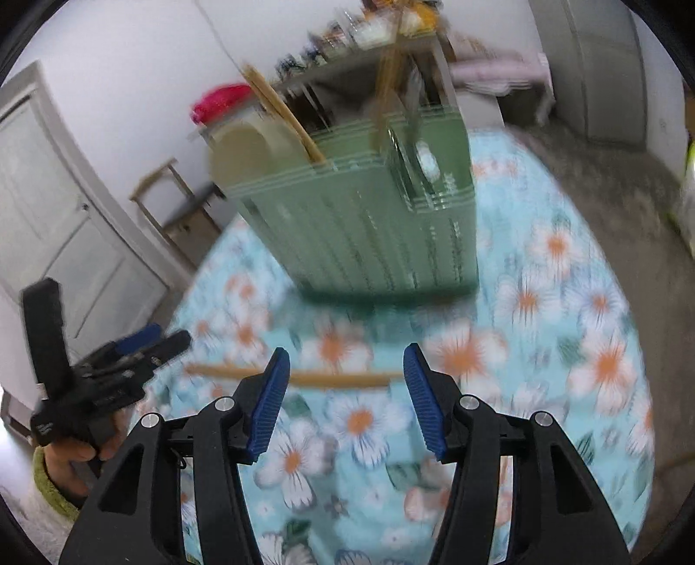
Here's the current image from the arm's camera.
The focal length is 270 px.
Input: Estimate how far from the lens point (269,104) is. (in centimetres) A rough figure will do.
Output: 17 centimetres
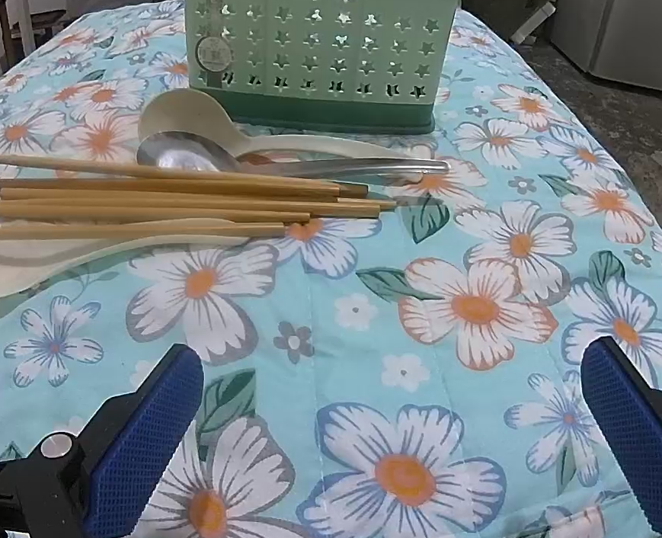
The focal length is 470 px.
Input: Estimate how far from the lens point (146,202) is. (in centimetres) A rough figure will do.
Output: 24 centimetres
